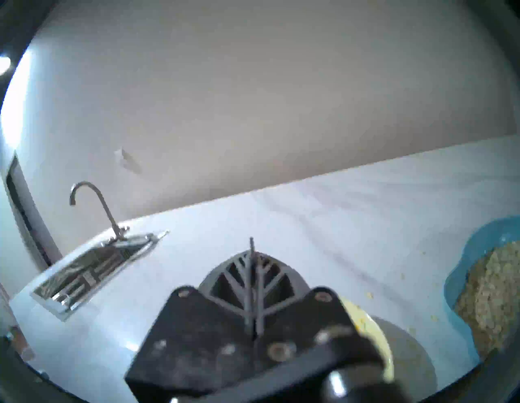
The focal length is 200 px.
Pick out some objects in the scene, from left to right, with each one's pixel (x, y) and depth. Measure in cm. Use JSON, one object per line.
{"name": "stainless steel sink", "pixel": [70, 287], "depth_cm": 53.1}
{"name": "metal faucet", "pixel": [118, 231], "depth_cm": 77.4}
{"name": "yellow bowl", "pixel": [364, 325], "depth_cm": 16.3}

